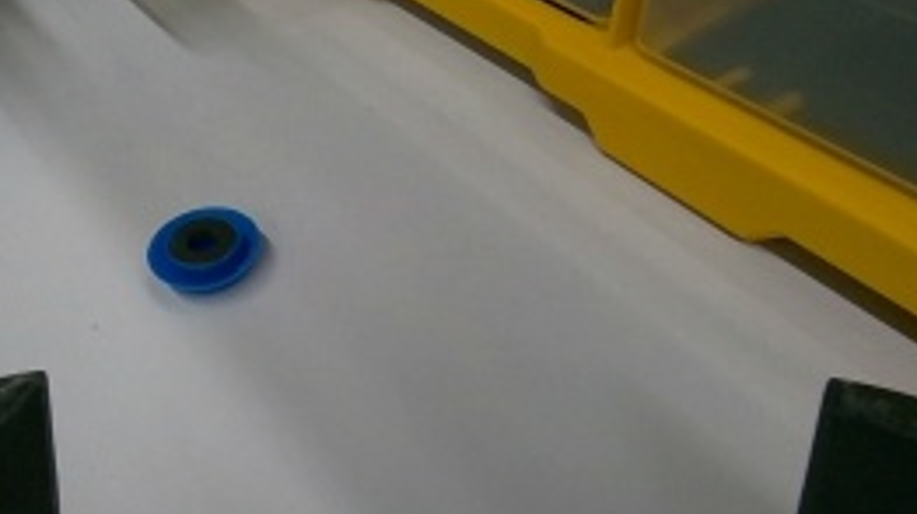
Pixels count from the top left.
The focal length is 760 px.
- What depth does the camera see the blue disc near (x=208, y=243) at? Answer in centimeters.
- 20.1 cm
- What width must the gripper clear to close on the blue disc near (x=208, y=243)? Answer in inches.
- 1.1 in
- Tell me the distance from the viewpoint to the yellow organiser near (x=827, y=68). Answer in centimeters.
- 17.2 cm
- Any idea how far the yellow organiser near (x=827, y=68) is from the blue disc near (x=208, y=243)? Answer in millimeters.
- 153 mm
